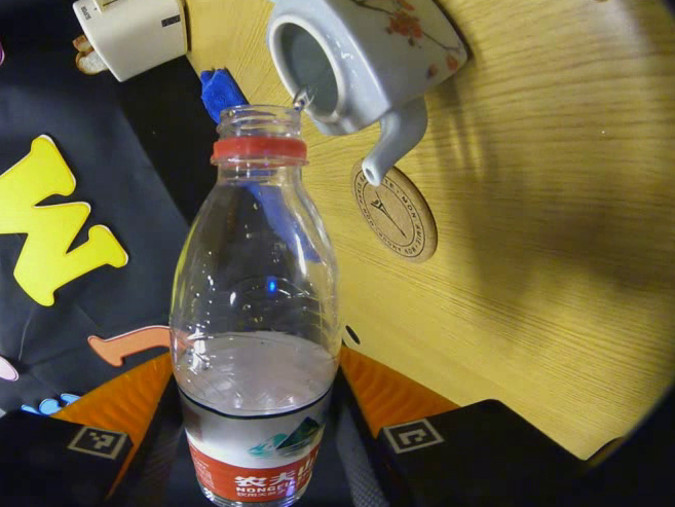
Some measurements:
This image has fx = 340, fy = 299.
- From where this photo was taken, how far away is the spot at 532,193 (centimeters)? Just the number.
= 15.5
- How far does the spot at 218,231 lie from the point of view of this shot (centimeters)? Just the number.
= 9.3
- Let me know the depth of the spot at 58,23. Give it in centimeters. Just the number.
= 31.2
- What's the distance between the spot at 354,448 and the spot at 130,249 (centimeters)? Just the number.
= 63.8
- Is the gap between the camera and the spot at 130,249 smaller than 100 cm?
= yes
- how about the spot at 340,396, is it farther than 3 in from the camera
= yes
